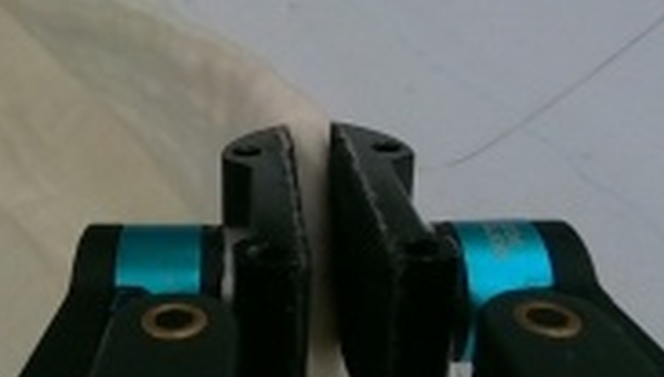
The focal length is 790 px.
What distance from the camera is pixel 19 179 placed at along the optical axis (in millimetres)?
225

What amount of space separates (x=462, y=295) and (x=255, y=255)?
2.1 cm

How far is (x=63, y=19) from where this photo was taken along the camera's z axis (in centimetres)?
18.4

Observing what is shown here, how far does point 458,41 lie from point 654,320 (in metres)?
0.093

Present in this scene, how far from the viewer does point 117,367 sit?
6.1 cm

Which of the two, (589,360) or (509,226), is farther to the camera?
(509,226)

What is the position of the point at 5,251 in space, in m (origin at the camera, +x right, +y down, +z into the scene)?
(-0.091, 0.018, 0.211)

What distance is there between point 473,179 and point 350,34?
6.3cm

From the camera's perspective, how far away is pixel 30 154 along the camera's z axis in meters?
0.231

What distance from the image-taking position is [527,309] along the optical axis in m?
0.074

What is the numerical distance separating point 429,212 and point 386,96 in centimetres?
4.0

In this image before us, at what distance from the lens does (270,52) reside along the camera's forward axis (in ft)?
0.784

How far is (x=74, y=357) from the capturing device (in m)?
0.071

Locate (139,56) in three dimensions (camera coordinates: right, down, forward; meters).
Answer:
(-0.042, -0.029, 0.168)

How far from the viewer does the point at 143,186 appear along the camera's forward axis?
21.7cm

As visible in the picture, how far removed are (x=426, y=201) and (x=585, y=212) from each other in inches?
1.45

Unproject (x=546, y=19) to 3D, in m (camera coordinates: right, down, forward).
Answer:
(0.059, -0.048, 0.230)

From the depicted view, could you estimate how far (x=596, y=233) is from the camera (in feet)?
0.627

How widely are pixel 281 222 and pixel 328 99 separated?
144mm
